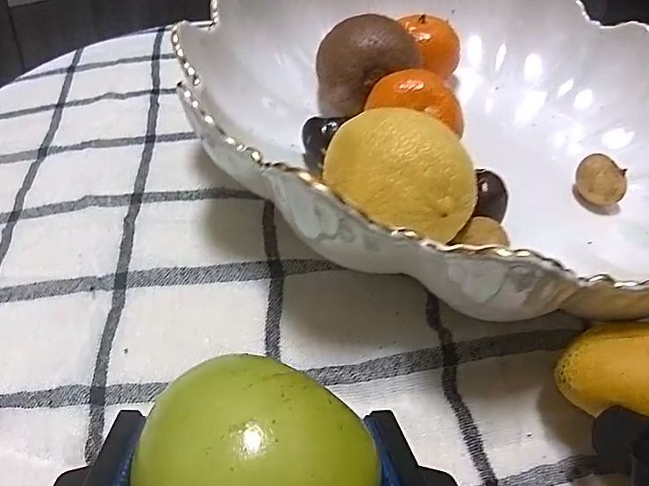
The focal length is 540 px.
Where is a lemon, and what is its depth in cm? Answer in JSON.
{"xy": [394, 163], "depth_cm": 17.1}
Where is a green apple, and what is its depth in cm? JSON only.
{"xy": [253, 483], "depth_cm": 8.2}
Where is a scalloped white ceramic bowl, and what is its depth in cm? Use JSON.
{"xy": [555, 88], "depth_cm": 28.5}
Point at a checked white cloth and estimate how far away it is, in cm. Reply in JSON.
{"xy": [67, 250], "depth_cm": 22.5}
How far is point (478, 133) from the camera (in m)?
0.269
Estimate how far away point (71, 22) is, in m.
0.758
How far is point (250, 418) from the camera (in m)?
0.088
